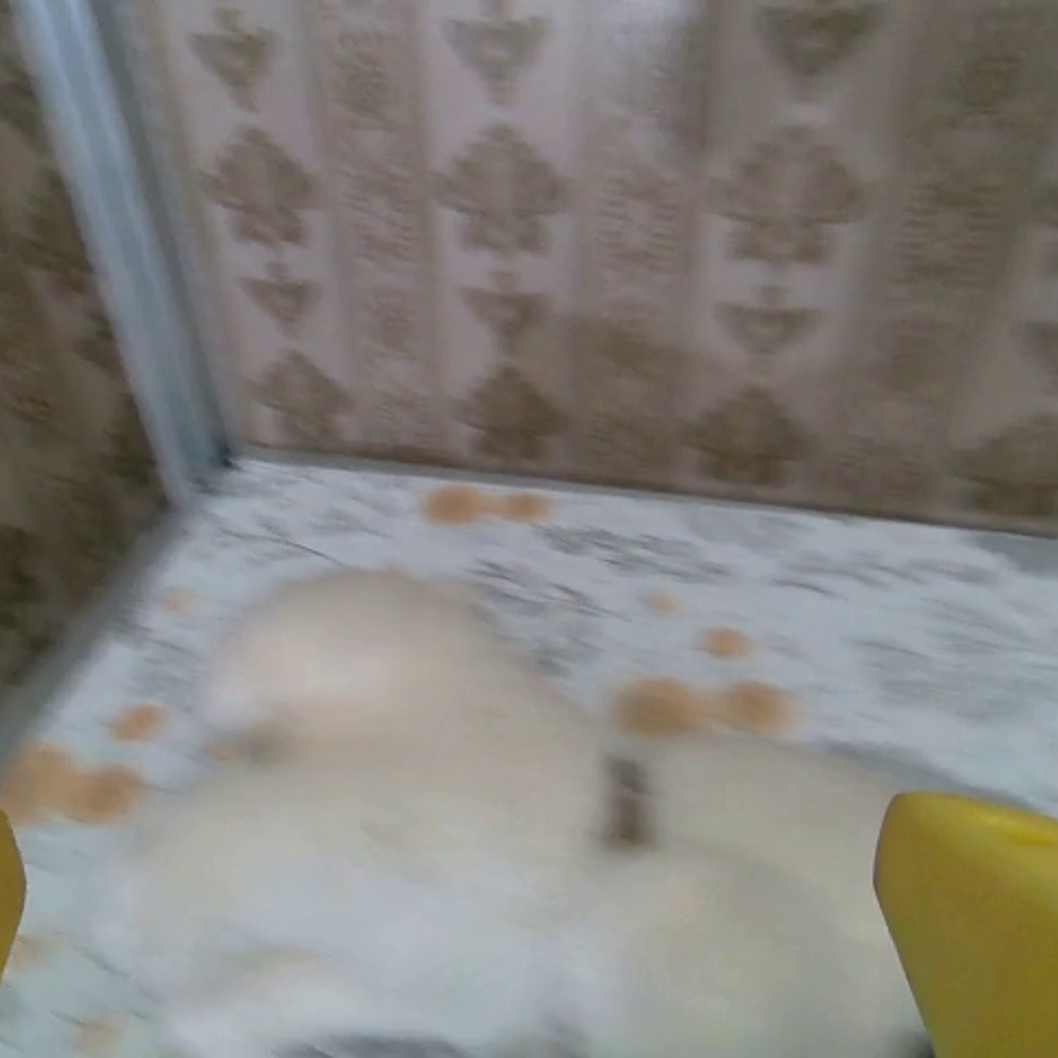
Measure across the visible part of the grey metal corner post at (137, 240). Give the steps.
Real span: about 4.8 cm
Endpoints: (89, 254), (169, 231)
Apparent span = sqrt((169 - 89)^2 + (254 - 231)^2) = 83 px
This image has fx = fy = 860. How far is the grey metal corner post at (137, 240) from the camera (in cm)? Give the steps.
Depth = focal length * real span / apparent span = 860 * 4.8 / 83 = 49.7 cm
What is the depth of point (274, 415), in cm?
59.2
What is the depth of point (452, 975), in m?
0.217
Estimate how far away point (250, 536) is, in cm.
49.7
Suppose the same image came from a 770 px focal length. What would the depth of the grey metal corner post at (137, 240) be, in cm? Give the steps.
Depth = focal length * real span / apparent span = 770 * 4.8 / 83 = 44.5 cm
